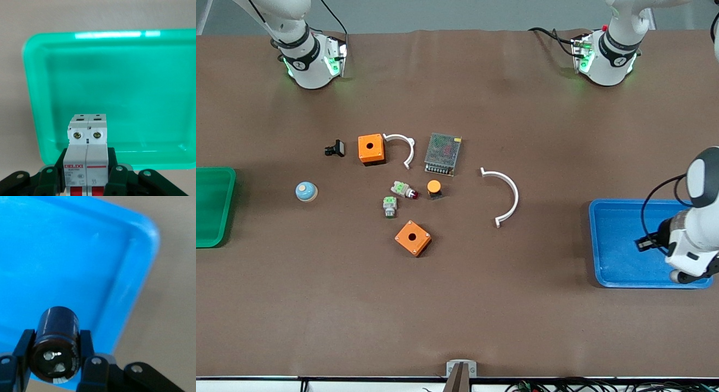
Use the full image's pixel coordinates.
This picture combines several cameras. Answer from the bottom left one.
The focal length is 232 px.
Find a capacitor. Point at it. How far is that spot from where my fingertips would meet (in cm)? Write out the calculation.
Where the fingertips would meet: at (56, 351), depth ≈ 16.4 cm
Capacitor: at (55, 344), depth ≈ 12.4 cm
Forward = object depth − fingertip depth = 12.4 − 16.4 = -4.0 cm
Right of the fingertips ≈ 0.2 cm
Down from the fingertips ≈ -1.9 cm
Straight-line distance = √(forward² + right² + down²) = √((-4.0)² + 0.2² + (-1.9)²) = 4.4 cm
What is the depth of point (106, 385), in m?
0.095
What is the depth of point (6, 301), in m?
0.330
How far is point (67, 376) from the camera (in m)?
0.128
